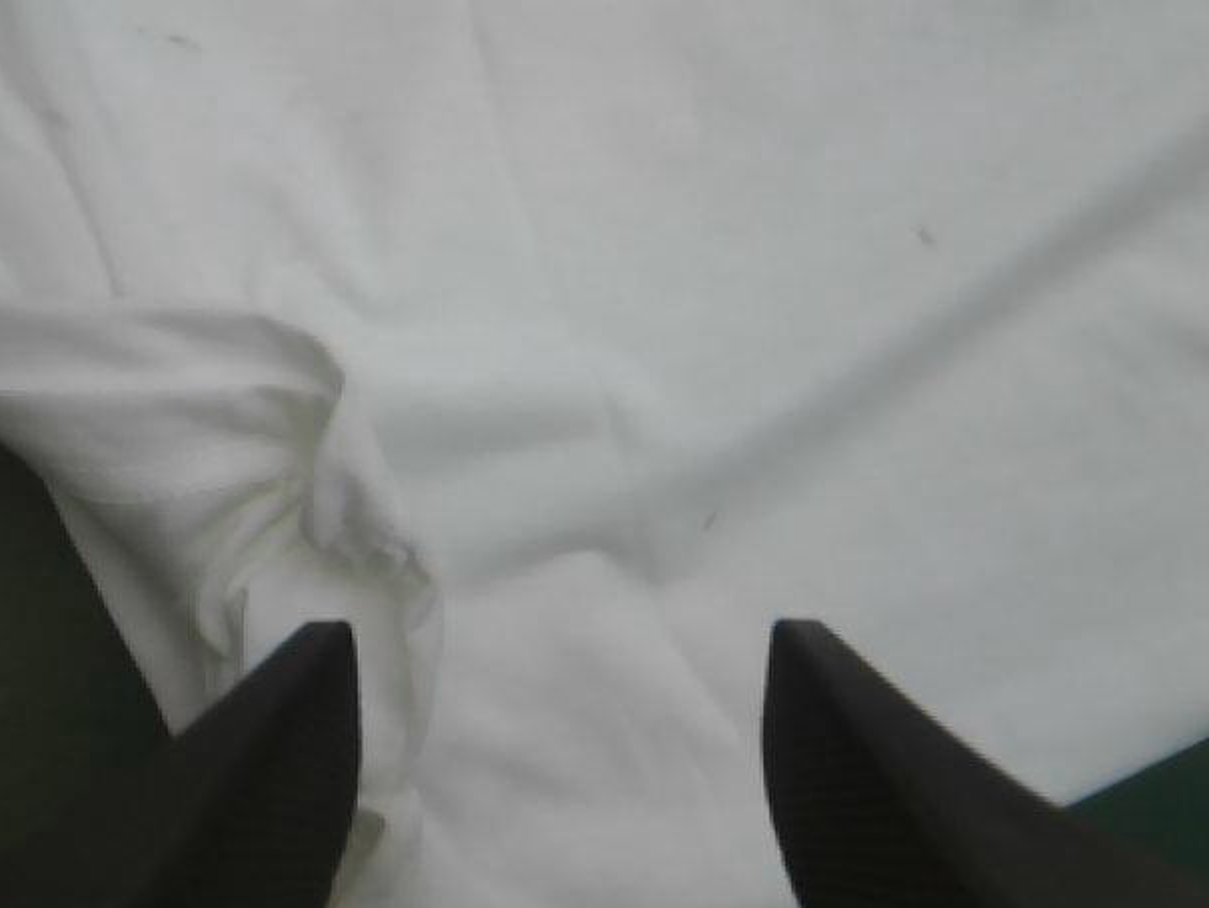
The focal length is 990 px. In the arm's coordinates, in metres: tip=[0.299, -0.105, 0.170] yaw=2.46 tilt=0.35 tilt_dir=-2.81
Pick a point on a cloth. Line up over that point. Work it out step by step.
Cloth: pixel (554, 345)
Spot straight below the gripper: (489, 556)
Gap right in the image ≈ 0.016 m
Gap up in the image ≈ 0.044 m
Image right, in the arm's axes = (cos(yaw), sin(yaw)) = (cos(2.46), sin(2.46)) = (-0.777, 0.630)
Image up, in the arm's axes = (-sin(yaw), cos(yaw)) = (-0.630, -0.777)
Move = gap right · image right + gap up · image up = 0.016 · (-0.777, 0.630) + 0.044 · (-0.630, -0.777) = (-0.040, -0.024) m
Goal = tip + move = (0.299, -0.105) + (-0.040, -0.024) = (0.259, -0.129) m
Distance to move = √((-0.040)² + (-0.024)²) = 0.047 m
Lined up to begin with (within 0.02 m)? 0.047 ≥ 0.02, so no
